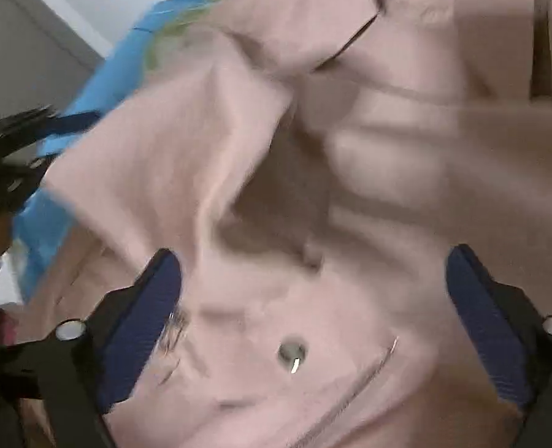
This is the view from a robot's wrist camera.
(1) Please tell me the depth of the spot at pixel (541, 70) as seen from the camera. Give it in meters.
Solution: roughly 0.136 m
(2) Please tell me the depth of the spot at pixel (89, 286) as seen from the camera. Give it in meters.
Solution: roughly 0.227 m
(3) Please tell me the depth of the spot at pixel (467, 386) as seen from the camera. Give it in meters.
Solution: roughly 0.132 m
(4) Please tell me the depth of the spot at pixel (324, 57) as seen from the camera. Give it in meters.
Solution: roughly 0.215 m
(5) Please tell me the depth of the spot at pixel (465, 393) as seen from the camera. Give it in meters.
Solution: roughly 0.131 m
(6) Please tell me the depth of the spot at pixel (383, 13) as seen from the camera. Give it in meters.
Solution: roughly 0.194 m
(7) What's the range from the camera to the spot at pixel (416, 359)? Give it in meters.
Solution: roughly 0.146 m
(8) Find the distance between the spot at pixel (541, 70) and the spot at pixel (324, 57). Give it in meters.
Solution: roughly 0.130 m
